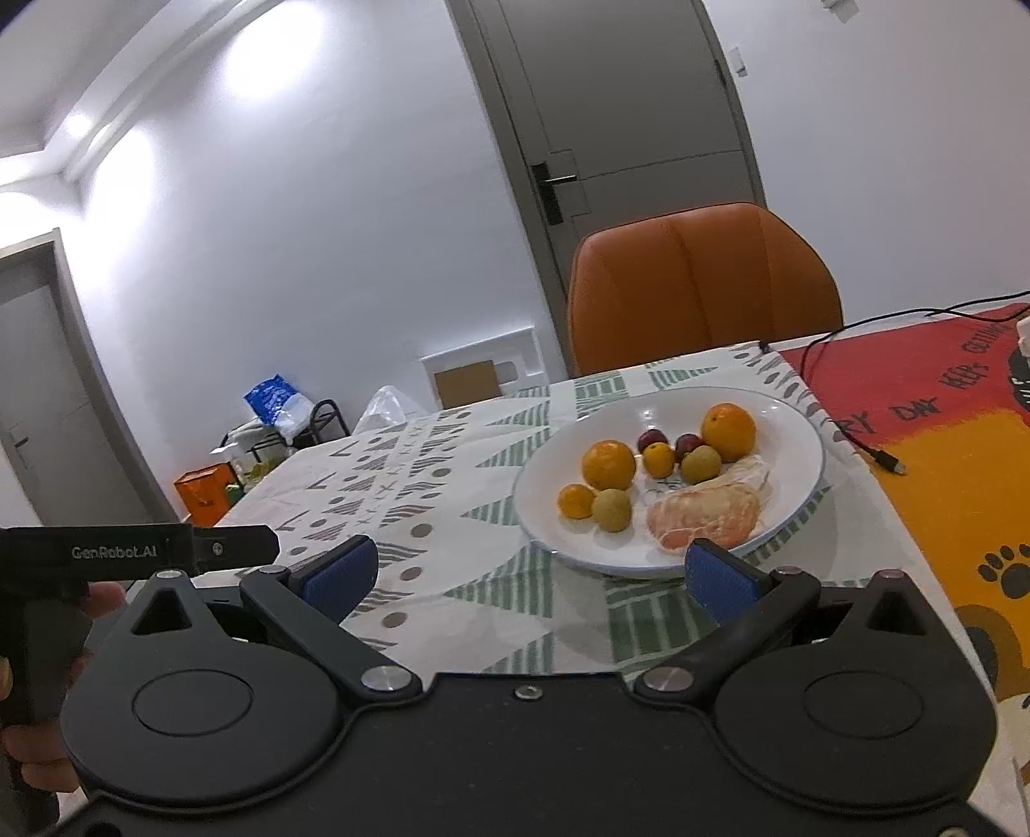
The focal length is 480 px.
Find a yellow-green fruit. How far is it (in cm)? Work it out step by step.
Position in the image: (613, 510)
Edges: (612, 489), (612, 532)
Apparent span = 532 − 489 = 43 px
Physical span ≈ 2.8 cm
Depth = focal length × physical span / apparent span = 480 × 2.8 / 43 = 31.3 cm
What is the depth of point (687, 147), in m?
1.426
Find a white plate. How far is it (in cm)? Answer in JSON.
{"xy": [788, 443], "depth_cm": 28.8}
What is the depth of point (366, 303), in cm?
180.2
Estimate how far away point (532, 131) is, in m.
1.469
